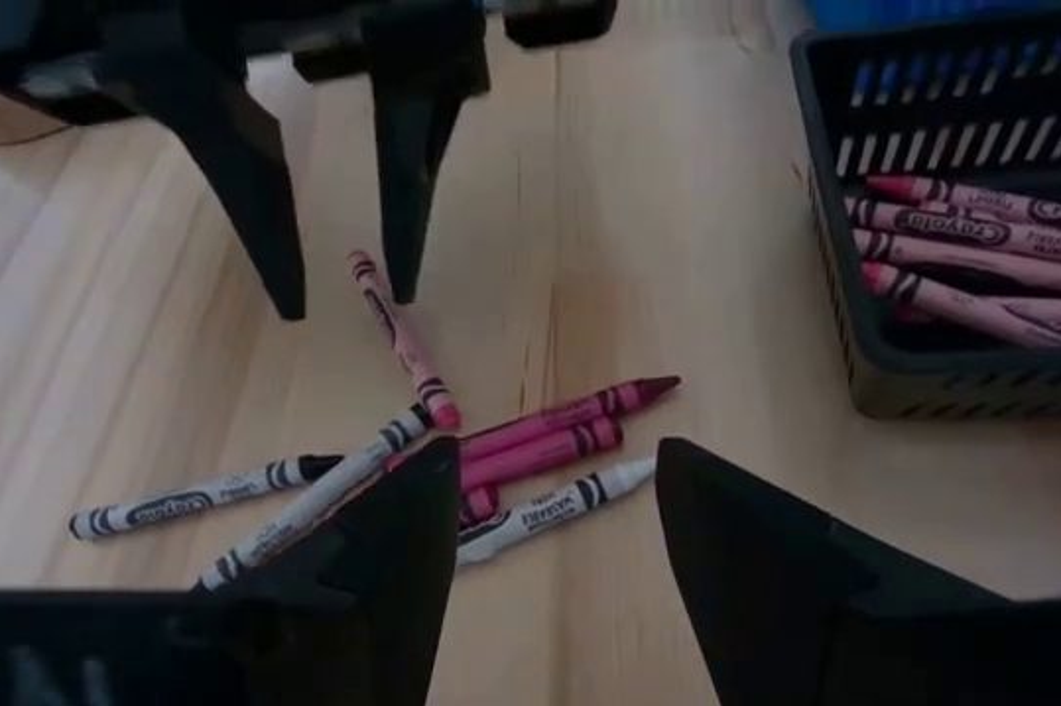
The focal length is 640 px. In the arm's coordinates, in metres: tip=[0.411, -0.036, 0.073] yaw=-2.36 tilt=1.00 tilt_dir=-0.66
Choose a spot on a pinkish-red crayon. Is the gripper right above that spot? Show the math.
Pinkish-red crayon: pixel (595, 435)
Spot straight below the gripper: (599, 592)
Gap right in the image ≈ 0.003 m
Gap up in the image ≈ 0.041 m
Image right, in the arm's axes = (cos(yaw), sin(yaw)) = (cos(-2.36), sin(-2.36)) = (-0.710, -0.704)
Image up, in the arm's axes = (-sin(yaw), cos(yaw)) = (0.704, -0.710)
Move = gap right · image right + gap up · image up = 0.003 · (-0.710, -0.704) + 0.041 · (0.704, -0.710) = (0.027, -0.031) m
New position = tip + move = (0.411, -0.036) + (0.027, -0.031) = (0.438, -0.067) m
Length of the move = √(0.027² + (-0.031)²) = 0.041 m
Lined up (within 0.02 m)? 0.041 ≥ 0.02, so no
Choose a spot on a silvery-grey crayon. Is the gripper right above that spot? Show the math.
Silvery-grey crayon: pixel (101, 522)
Spot straight below the gripper: (599, 592)
Gap right in the image ≈ -0.154 m
Gap up in the image ≈ 0.028 m
Image right, in the arm's axes = (cos(yaw), sin(yaw)) = (cos(-2.36), sin(-2.36)) = (-0.710, -0.704)
Image up, in the arm's axes = (-sin(yaw), cos(yaw)) = (0.704, -0.710)
Move = gap right · image right + gap up · image up = -0.154 · (-0.710, -0.704) + 0.028 · (0.704, -0.710) = (0.129, 0.089) m
New position = tip + move = (0.411, -0.036) + (0.129, 0.089) = (0.540, 0.053) m
Length of the move = √(0.129² + 0.089²) = 0.157 m
Lined up (within 0.02 m)? 0.157 ≥ 0.02, so no
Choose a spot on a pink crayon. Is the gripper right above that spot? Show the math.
Pink crayon: pixel (430, 386)
Spot straight below the gripper: (599, 592)
Gap right in the image ≈ -0.048 m
Gap up in the image ≈ 0.064 m
Image right, in the arm's axes = (cos(yaw), sin(yaw)) = (cos(-2.36), sin(-2.36)) = (-0.710, -0.704)
Image up, in the arm's axes = (-sin(yaw), cos(yaw)) = (0.704, -0.710)
Move = gap right · image right + gap up · image up = -0.048 · (-0.710, -0.704) + 0.064 · (0.704, -0.710) = (0.079, -0.012) m
New position = tip + move = (0.411, -0.036) + (0.079, -0.012) = (0.490, -0.048) m
Length of the move = √(0.079² + (-0.012)²) = 0.080 m
Lined up (within 0.02 m)? 0.080 ≥ 0.02, so no
